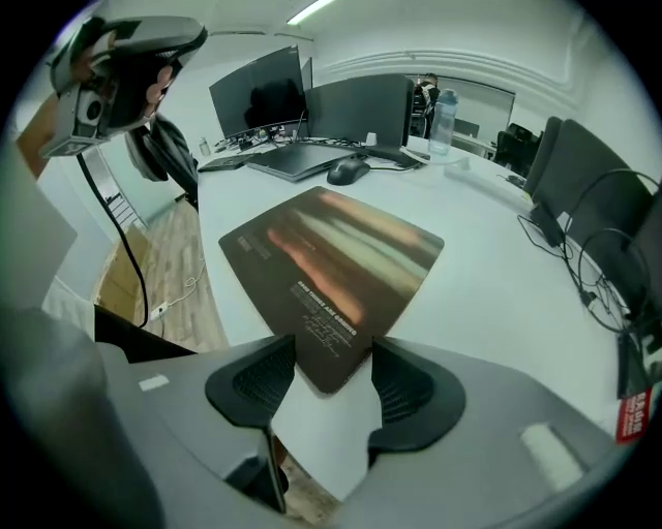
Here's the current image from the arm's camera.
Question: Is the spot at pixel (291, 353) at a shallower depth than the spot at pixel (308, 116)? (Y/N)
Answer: Y.

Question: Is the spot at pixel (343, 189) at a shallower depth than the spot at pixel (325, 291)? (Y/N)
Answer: N.

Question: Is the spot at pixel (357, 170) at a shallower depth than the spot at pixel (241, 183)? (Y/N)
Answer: Y.

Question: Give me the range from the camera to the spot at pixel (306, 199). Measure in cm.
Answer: Approximately 24.5 cm.

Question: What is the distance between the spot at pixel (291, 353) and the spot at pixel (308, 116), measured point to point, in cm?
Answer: Approximately 85.1 cm.

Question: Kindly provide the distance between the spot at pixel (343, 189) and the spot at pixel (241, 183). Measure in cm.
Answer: Approximately 28.0 cm.

